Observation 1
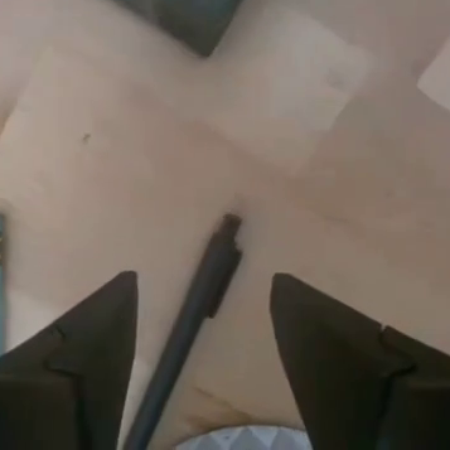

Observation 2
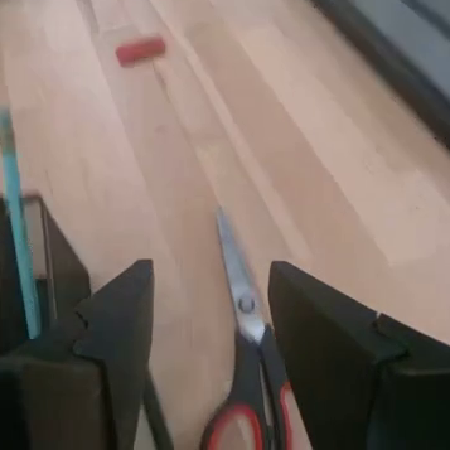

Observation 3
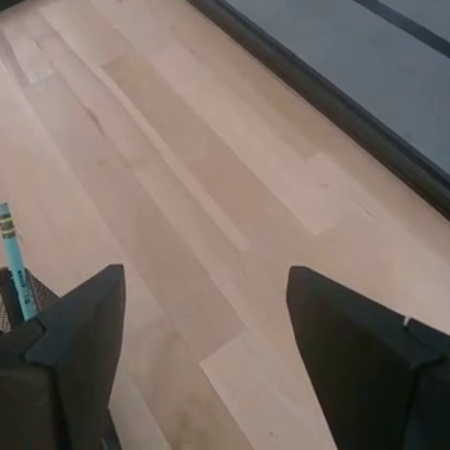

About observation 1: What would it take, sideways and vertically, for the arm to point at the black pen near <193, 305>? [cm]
left 0.3 centimetres / down 2.5 centimetres
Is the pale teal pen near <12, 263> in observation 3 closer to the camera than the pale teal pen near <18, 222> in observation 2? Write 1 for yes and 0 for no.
0
